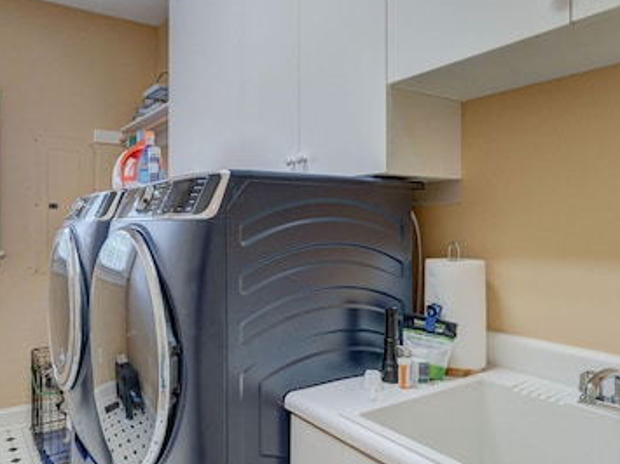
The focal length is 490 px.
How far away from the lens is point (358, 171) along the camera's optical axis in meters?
1.38

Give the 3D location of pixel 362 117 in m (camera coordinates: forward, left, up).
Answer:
(1.37, -0.14, 0.32)

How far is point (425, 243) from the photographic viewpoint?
169 cm

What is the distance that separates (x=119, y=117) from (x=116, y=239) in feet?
7.72

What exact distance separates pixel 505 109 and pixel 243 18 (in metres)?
1.02

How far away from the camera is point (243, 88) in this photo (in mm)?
1850

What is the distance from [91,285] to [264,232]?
2.57 ft

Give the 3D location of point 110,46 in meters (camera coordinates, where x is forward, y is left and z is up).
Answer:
(3.37, 1.43, 1.33)

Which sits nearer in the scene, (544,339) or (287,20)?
(544,339)

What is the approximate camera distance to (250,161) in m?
1.81

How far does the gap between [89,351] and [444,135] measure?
136 cm

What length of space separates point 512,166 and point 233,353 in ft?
3.16

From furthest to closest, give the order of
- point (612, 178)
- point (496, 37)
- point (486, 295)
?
point (486, 295), point (612, 178), point (496, 37)

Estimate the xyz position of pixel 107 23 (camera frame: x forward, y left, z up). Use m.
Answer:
(3.36, 1.45, 1.48)

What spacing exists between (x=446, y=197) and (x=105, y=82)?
8.96 ft

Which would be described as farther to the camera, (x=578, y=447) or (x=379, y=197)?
(x=379, y=197)

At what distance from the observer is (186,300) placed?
1084 mm

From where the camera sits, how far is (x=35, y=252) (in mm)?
3072

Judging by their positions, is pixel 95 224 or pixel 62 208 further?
pixel 62 208

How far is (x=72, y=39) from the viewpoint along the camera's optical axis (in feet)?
10.6

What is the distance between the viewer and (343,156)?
142cm

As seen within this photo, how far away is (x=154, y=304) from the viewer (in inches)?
44.9

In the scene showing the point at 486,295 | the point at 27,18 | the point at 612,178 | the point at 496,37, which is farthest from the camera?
the point at 27,18
